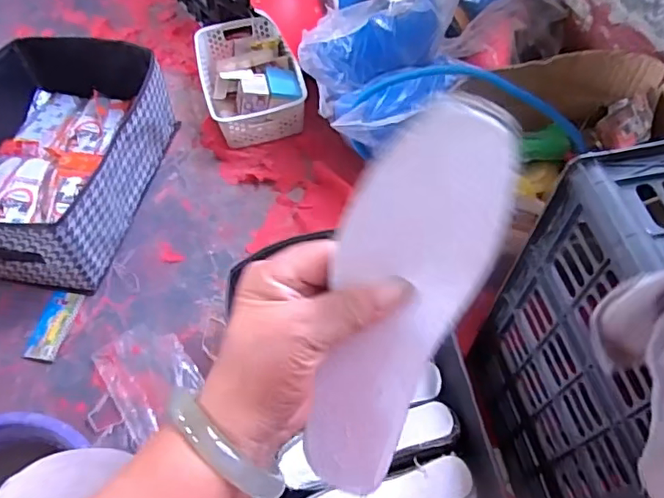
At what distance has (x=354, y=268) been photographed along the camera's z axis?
267mm

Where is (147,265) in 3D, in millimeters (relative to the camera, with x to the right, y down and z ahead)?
(-340, 31, 995)

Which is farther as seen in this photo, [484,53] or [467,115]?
[484,53]

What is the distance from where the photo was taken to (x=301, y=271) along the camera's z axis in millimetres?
271

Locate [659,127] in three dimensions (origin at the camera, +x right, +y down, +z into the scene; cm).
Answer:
(50.6, -18.8, 85.1)

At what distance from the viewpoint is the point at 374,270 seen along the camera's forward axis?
0.27 meters

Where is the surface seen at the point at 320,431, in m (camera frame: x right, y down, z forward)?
(-0.007, 0.104, 0.307)

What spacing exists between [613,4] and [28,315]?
1.13 meters

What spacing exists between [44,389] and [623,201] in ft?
2.76

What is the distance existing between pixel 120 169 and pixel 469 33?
65.5 cm

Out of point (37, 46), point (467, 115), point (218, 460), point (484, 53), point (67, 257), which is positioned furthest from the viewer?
point (37, 46)

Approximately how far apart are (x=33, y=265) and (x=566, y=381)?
808mm

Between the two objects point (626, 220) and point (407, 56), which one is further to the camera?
point (407, 56)

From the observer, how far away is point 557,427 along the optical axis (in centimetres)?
60.2

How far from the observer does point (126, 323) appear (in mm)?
917

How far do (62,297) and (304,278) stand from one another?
79.2 centimetres

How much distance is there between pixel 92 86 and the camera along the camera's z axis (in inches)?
44.21

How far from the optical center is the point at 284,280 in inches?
10.76

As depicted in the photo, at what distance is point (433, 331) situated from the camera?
0.887 ft

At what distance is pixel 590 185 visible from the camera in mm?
449

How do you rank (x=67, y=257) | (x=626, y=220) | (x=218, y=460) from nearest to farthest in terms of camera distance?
(x=218, y=460), (x=626, y=220), (x=67, y=257)

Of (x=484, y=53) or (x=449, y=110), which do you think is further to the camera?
(x=484, y=53)

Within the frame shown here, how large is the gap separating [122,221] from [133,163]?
103 mm
